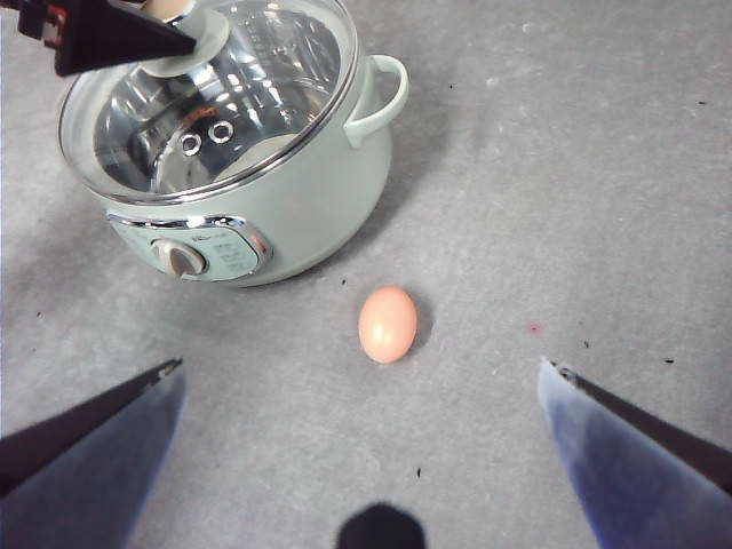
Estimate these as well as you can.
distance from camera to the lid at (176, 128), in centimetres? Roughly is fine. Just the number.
47
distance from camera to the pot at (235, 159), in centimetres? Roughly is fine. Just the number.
49
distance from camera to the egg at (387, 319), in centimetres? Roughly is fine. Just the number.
37
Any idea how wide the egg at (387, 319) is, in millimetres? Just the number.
43
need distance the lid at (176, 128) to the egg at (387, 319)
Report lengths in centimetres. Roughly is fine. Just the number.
27
